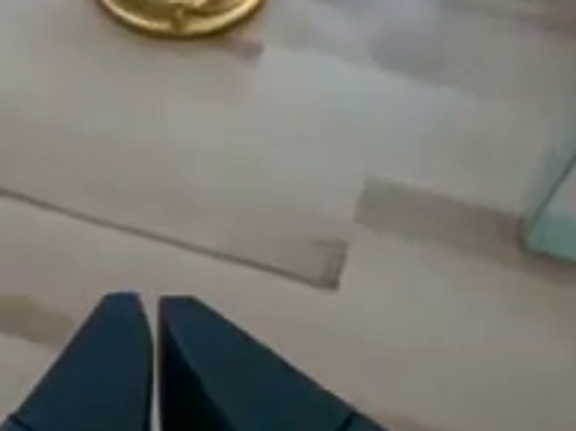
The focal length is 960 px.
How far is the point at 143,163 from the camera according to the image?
0.311 metres

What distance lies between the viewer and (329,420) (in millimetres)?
78

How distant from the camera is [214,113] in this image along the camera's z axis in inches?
12.81

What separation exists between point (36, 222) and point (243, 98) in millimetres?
83

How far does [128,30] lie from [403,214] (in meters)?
0.115

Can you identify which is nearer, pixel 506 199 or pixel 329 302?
pixel 329 302

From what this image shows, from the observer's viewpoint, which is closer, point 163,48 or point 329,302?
point 329,302

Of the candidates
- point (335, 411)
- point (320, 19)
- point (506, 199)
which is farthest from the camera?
point (320, 19)

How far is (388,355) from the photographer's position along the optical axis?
0.287 meters

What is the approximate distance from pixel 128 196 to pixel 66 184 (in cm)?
2.0

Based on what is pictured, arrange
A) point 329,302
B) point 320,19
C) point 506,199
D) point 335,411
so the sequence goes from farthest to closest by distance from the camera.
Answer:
1. point 320,19
2. point 506,199
3. point 329,302
4. point 335,411

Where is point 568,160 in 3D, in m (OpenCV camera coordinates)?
(0.074, -0.015, 0.283)

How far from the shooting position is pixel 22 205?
29.7cm

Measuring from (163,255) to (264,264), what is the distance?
1.20 inches

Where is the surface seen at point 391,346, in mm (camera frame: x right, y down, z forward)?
(28, 37, 289)

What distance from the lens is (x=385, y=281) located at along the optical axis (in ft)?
0.985

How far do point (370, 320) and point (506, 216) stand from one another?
58 millimetres

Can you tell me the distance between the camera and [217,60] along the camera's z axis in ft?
1.106

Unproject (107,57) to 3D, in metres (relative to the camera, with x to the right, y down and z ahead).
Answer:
(-0.063, -0.056, 0.333)

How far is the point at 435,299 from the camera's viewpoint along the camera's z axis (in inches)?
11.76

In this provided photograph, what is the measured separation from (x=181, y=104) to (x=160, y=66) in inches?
0.71

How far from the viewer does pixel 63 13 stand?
341 millimetres
